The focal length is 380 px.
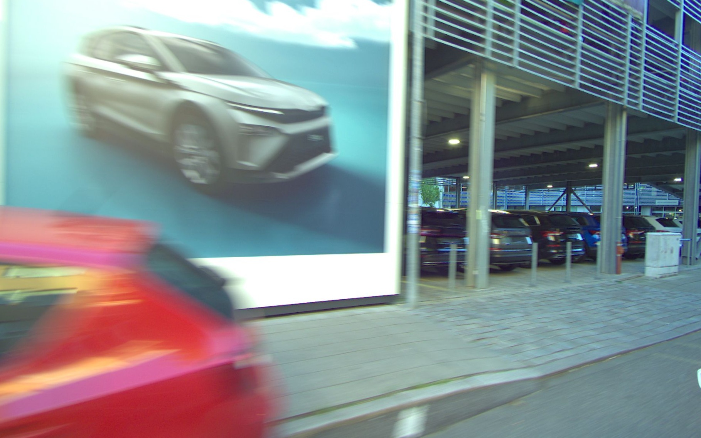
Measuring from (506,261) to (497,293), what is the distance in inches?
157

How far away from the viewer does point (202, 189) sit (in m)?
4.59

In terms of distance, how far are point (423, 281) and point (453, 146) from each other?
16.0 meters

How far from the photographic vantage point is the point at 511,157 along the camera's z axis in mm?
25065

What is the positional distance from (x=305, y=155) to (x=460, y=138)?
54.6ft

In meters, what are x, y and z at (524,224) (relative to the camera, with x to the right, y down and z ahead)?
(4.61, 0.15, 10.09)

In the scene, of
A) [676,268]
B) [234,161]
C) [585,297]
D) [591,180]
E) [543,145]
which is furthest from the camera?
[591,180]

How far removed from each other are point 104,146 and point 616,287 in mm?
9644

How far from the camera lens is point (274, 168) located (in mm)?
5057

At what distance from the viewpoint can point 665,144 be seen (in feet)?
58.8

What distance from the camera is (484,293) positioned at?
695 centimetres

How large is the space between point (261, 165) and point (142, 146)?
136cm

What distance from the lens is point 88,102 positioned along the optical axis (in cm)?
396

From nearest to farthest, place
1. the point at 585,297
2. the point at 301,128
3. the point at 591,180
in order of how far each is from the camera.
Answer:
1. the point at 301,128
2. the point at 585,297
3. the point at 591,180

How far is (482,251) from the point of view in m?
7.83

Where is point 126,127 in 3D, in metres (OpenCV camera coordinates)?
(-2.46, -0.97, 4.15)

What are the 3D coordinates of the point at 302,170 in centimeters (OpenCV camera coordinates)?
(-66, -64, 528)

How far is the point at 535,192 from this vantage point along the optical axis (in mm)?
49865

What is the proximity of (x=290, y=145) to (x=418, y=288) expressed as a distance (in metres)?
3.74

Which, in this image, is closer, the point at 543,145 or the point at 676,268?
the point at 676,268

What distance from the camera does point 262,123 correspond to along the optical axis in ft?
16.2

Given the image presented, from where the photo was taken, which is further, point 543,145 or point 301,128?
point 543,145
